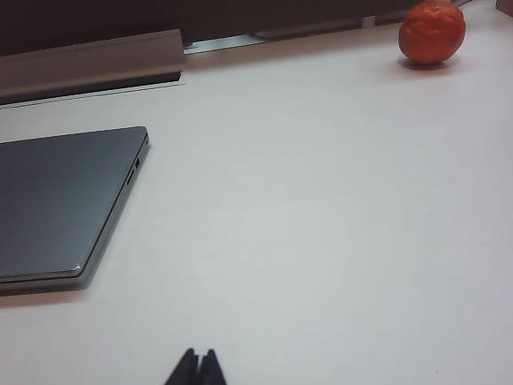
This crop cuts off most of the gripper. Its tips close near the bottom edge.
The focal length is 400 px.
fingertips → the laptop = 32 centimetres
